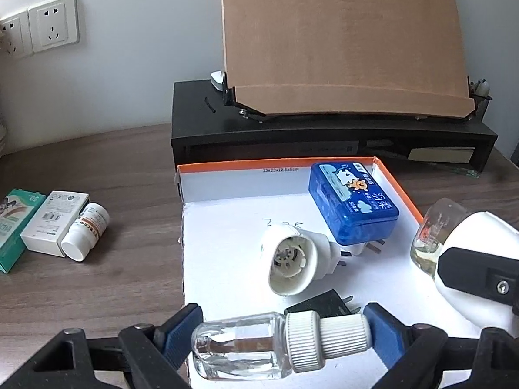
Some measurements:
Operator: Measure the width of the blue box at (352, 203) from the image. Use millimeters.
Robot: 65 millimetres
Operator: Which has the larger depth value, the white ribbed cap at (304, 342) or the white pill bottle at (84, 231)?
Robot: the white pill bottle
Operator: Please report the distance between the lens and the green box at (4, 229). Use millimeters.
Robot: 261 millimetres
